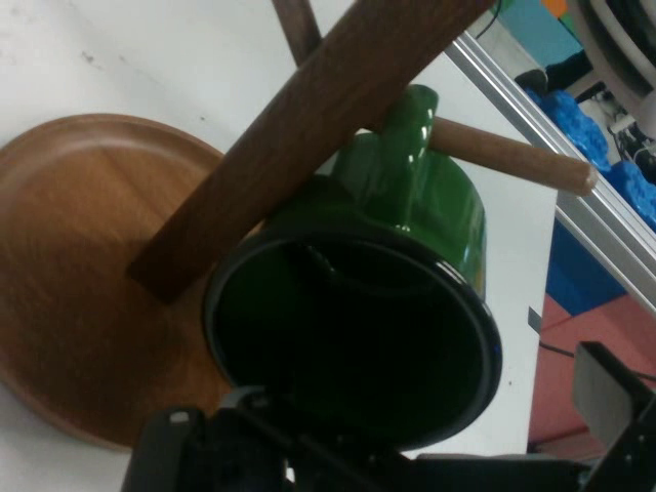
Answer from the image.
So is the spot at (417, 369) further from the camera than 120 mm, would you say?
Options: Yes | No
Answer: Yes
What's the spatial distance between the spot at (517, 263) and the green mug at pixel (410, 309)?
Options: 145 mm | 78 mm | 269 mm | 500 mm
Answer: 269 mm
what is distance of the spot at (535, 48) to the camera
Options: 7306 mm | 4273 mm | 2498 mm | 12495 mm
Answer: 2498 mm
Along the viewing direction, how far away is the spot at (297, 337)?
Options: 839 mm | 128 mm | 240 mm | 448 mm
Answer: 240 mm
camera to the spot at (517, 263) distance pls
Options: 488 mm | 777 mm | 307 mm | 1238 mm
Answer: 488 mm
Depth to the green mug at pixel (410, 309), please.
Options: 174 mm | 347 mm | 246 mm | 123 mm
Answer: 246 mm
